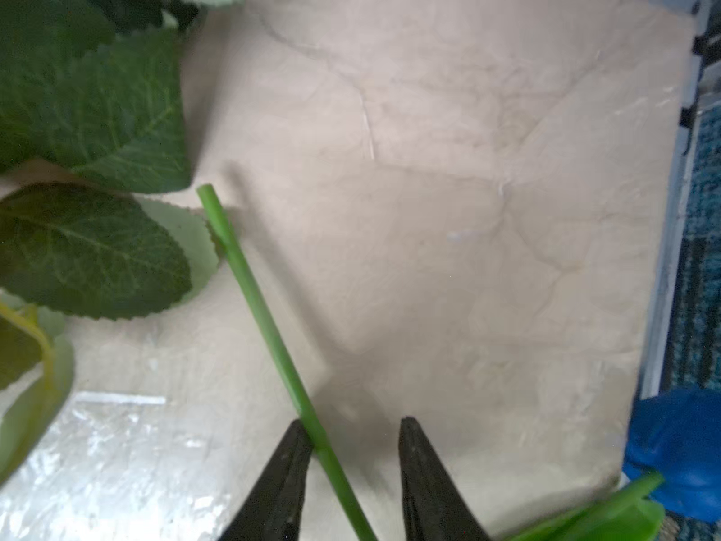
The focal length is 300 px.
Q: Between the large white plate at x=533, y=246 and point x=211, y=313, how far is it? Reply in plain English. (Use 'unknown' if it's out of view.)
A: unknown
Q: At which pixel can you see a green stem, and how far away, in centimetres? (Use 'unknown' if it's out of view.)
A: x=264, y=318, 9 cm
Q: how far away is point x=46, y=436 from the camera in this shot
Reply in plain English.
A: 9 cm, roughly.
